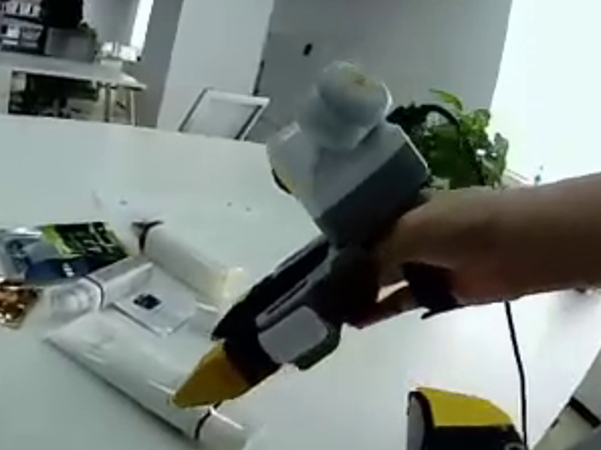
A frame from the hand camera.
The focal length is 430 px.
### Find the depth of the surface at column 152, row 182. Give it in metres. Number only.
0.741

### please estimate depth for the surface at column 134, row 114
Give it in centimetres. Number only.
289.7

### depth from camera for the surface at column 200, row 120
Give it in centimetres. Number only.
135.9

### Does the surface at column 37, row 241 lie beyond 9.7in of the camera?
yes

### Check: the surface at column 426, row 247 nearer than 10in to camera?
yes

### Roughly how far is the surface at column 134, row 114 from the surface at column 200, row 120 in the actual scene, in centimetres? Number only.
183.6

